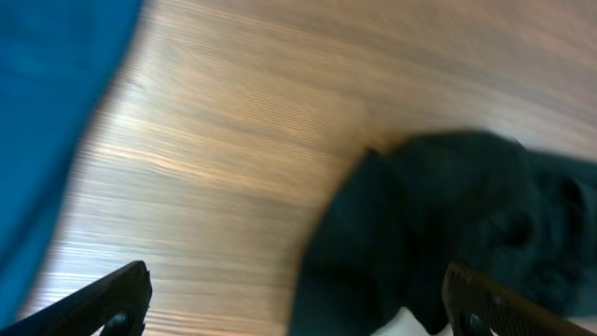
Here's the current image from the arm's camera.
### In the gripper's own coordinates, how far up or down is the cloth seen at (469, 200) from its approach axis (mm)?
The up/down offset of the cloth seen at (469, 200) from the tool axis, in the gripper frame, is 80 mm down.

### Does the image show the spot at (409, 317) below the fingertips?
Yes.

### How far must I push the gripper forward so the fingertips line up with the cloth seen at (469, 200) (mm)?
To be level with the cloth seen at (469, 200), the gripper must still advance 173 mm.

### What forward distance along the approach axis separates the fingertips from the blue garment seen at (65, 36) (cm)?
Along where the gripper points, the separation between its tips and the blue garment seen at (65, 36) is 14.7 cm.

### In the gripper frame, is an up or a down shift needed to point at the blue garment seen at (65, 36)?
To aim directly at the blue garment seen at (65, 36), the end effector must shift, in its own frame, up.

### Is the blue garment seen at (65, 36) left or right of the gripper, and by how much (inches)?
Measured sideways from the fingers, the position of the blue garment seen at (65, 36) is 6.1 in left.

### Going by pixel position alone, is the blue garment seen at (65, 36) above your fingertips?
Yes.

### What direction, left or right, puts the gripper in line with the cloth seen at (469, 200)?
To reach the cloth seen at (469, 200), the hand has to go right.

